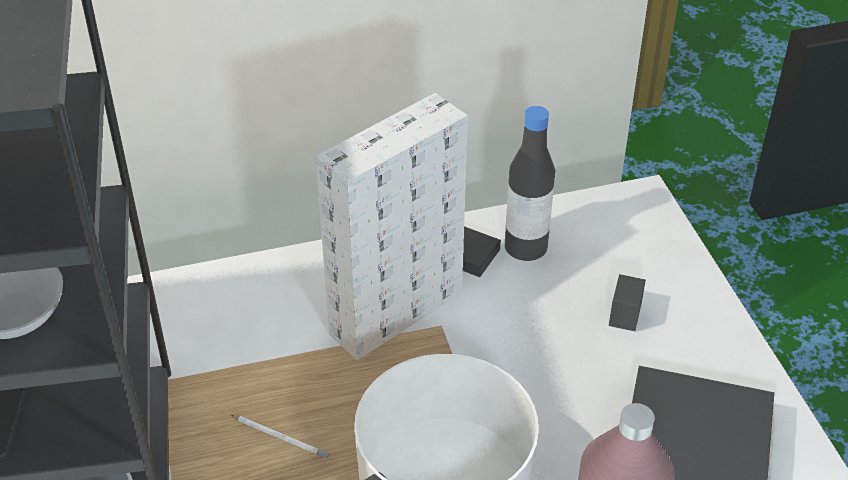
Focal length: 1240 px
Q1. What is the depth value of the box located at 393,222? I need it in meters. Answer in JSON.
A1. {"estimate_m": 1.45}

Q2. Say the depth of point 518,199. I need it in meters. Answer in JSON.
A2. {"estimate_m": 1.62}

Q3. The block located at 627,302 to the bottle located at 530,191, how far? I need it in meters. Answer in JSON.
A3. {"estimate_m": 0.19}

Q4. How far into the scene is point 669,374, counting from the camera? I need it in meters. Answer in JSON.
A4. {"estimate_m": 1.49}

Q5. Camera distance of the pencil located at 282,436? I need it in meters. Answer in JSON.
A5. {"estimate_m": 1.47}

